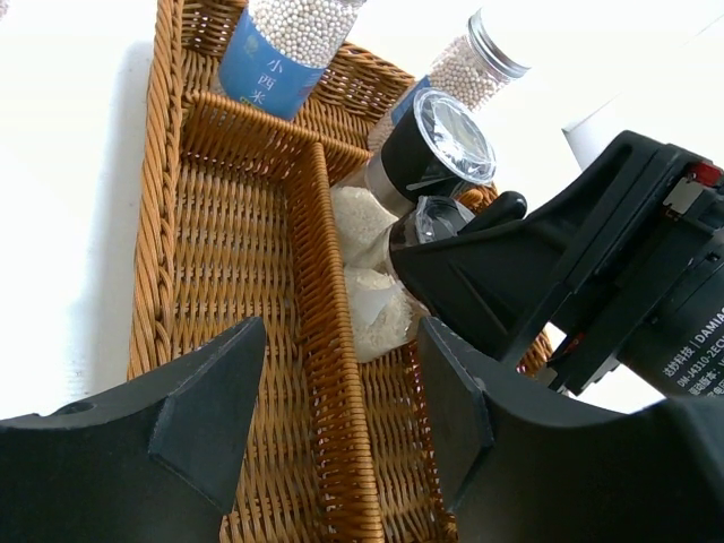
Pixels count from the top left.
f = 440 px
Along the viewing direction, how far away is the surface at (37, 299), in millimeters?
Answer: 217 mm
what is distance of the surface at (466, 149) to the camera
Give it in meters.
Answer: 0.240 m
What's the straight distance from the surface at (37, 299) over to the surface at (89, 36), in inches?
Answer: 8.0 in
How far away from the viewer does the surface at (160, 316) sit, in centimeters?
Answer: 19.0 cm
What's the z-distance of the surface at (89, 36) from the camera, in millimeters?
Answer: 307 mm
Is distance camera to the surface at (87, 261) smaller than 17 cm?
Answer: No
